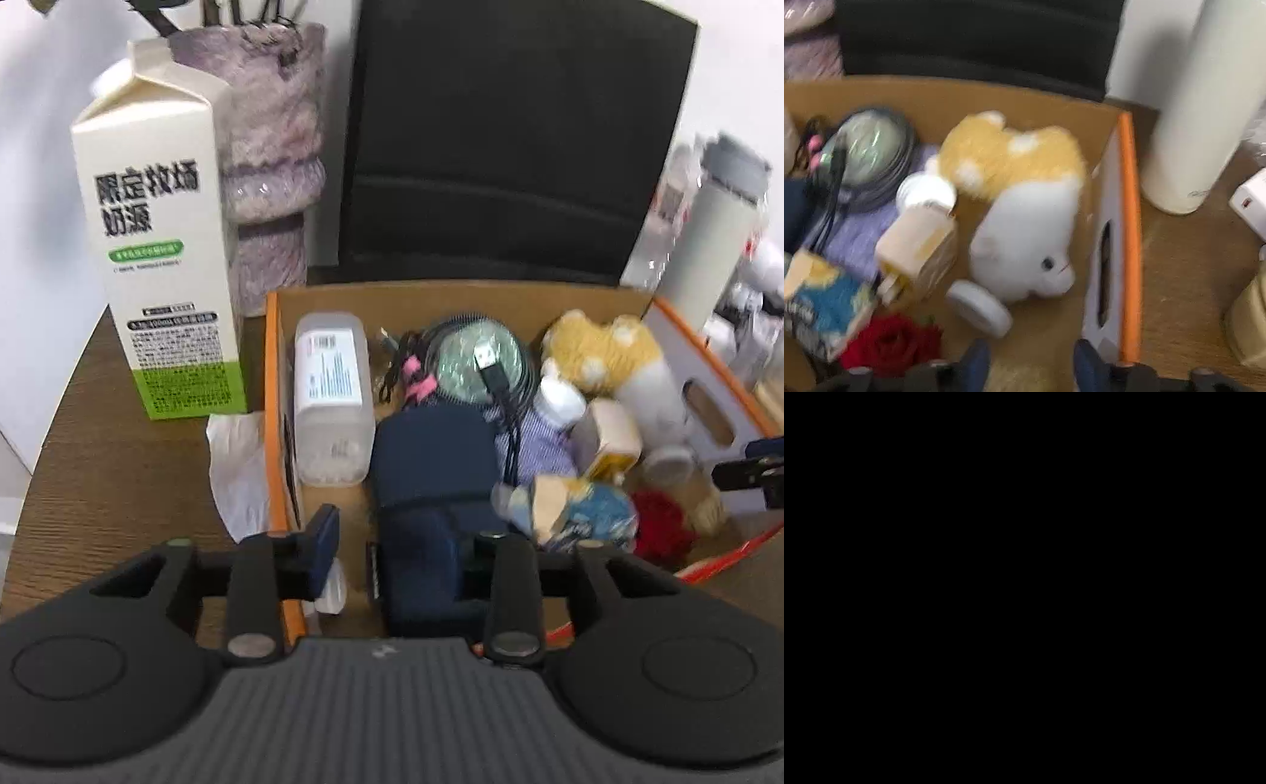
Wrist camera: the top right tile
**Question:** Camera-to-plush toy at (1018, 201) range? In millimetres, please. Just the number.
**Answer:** 213

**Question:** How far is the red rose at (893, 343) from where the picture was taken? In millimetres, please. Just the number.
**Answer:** 165

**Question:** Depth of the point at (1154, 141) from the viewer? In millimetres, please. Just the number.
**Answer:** 267

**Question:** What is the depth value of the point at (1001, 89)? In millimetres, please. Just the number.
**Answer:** 252

